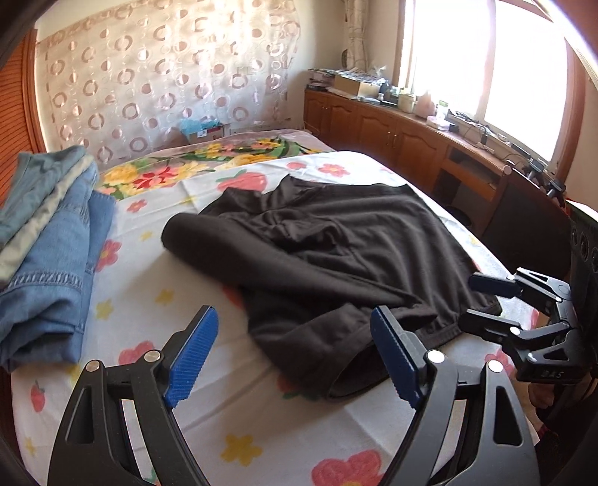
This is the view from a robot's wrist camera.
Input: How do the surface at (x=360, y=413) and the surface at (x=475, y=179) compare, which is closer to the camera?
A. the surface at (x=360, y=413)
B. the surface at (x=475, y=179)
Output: A
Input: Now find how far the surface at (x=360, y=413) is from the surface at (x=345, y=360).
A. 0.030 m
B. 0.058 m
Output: B
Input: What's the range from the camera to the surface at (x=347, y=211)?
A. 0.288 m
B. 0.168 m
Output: A
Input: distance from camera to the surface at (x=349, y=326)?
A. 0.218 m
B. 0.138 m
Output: B
